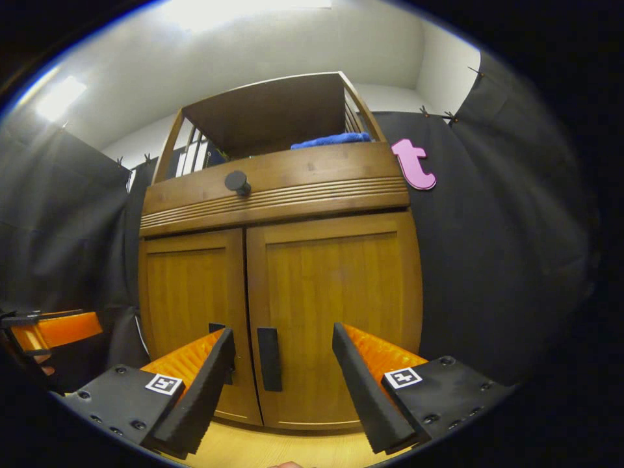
What's the depth of the spot at (137, 327) in this frame, in metres? Digits only.
0.721
Could you check which is nearer to the camera, the spot at (445, 207) or the spot at (376, 176)?
spot at (376, 176)
From the camera, how far is the spot at (420, 139), in metres? Digits only.
0.898
Quick one: depth of the spot at (119, 316), in metres? Digits only.
0.640
Less than 0.03m between the lens and the spot at (196, 389)?
No
What is the distance between the camera and the spot at (332, 131), in metres? Digits only.
0.813
